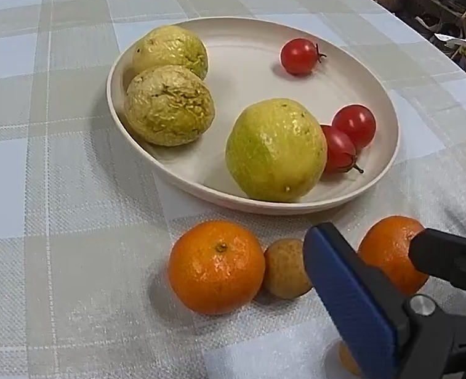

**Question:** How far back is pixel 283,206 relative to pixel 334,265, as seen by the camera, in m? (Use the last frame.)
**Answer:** 0.114 m more distance.

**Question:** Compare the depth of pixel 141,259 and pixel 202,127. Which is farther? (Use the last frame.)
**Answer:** Pixel 202,127 is further.

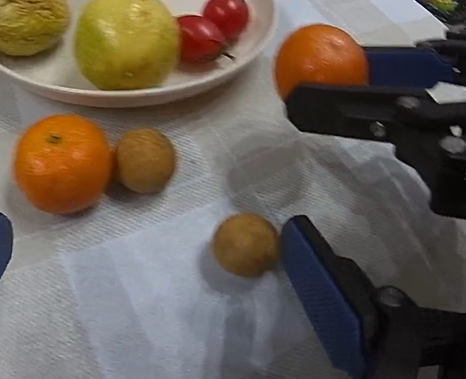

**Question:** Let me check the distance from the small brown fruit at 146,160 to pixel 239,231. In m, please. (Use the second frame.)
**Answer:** About 0.057 m.

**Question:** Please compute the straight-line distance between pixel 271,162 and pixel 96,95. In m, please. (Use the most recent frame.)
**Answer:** approx 0.105 m

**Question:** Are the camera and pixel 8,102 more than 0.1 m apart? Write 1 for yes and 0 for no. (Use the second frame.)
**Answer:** 1

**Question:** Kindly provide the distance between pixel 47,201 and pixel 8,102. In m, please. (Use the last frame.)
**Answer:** Around 0.099 m.

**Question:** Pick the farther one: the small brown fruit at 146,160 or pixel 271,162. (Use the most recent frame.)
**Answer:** That would be pixel 271,162.

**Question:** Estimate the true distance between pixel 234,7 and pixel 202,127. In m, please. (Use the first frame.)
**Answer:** They're about 0.281 m apart.

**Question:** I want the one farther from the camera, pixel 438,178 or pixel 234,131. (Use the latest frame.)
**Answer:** Looks like pixel 234,131.

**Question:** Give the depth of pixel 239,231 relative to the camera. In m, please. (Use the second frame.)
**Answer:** Pixel 239,231 sits about 0.168 m away.

